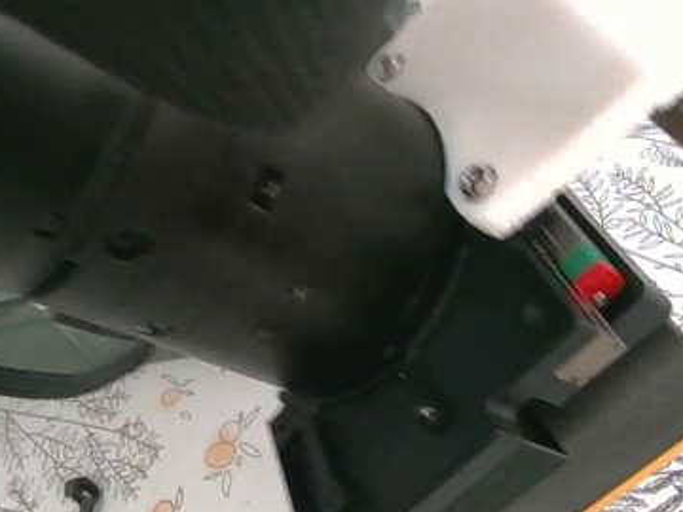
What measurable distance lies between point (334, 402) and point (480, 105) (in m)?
0.055

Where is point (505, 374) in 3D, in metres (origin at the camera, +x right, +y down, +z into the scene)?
(0.023, 0.017, 0.107)

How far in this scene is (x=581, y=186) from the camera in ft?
0.962

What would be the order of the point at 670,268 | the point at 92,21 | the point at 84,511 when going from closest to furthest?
the point at 92,21 → the point at 670,268 → the point at 84,511

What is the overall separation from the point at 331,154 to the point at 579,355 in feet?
0.144

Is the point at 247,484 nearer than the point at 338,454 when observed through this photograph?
No

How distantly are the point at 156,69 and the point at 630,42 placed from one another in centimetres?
6.8

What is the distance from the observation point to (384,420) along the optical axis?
0.398 ft

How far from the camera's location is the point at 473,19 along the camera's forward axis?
129 mm

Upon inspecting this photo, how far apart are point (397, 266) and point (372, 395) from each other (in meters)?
0.024

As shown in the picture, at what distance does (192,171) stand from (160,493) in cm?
21.7

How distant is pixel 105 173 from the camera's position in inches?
3.41

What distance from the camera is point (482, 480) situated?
0.111m

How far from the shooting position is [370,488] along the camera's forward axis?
11.8cm

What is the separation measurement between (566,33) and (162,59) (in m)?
0.069

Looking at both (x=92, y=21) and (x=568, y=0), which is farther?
(x=568, y=0)

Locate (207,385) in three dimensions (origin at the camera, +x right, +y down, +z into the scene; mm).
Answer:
(-55, 54, 303)

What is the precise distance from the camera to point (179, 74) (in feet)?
0.226

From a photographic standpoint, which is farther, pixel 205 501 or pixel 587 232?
pixel 205 501

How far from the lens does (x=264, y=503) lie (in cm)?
25.6

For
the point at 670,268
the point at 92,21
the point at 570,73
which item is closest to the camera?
the point at 92,21

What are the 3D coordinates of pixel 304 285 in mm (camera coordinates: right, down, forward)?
(-6, 4, 109)

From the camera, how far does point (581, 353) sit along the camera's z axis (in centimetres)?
10.6
